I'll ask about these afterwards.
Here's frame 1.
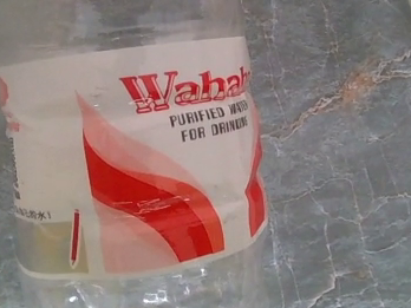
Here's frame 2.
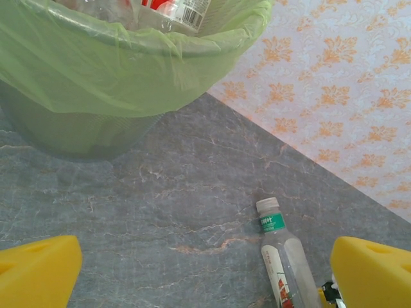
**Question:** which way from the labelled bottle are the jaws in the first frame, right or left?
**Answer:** right

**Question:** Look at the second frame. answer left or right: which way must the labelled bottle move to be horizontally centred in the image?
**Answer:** left

